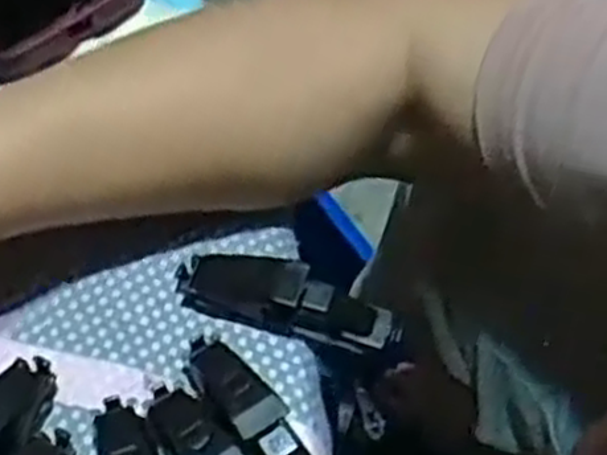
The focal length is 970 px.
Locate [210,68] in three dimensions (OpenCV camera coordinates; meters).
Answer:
(-0.032, -0.055, 0.348)

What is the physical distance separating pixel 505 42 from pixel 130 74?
0.127 metres

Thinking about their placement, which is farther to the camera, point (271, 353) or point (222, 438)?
point (271, 353)

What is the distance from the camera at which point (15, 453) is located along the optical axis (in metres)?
0.314

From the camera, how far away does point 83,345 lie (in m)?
0.347

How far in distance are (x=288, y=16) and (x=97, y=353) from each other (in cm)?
13.8

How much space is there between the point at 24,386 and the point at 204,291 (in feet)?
0.225

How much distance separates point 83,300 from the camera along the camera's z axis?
0.356 m

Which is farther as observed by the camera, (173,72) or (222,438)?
(173,72)

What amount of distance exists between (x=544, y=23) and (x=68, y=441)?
0.210 m

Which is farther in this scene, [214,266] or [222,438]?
[214,266]

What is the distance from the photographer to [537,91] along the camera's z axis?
1.033 feet

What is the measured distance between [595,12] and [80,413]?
0.216m

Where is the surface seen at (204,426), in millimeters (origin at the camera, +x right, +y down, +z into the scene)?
(-32, 63, 305)

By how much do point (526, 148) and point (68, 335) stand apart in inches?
6.81

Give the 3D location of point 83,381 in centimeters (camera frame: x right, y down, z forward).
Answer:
(-7.7, 5.4, 34.0)

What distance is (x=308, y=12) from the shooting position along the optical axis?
0.357m

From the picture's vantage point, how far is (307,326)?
34.0 cm

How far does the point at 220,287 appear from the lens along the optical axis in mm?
342

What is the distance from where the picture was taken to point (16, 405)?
324mm

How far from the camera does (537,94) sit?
315 millimetres
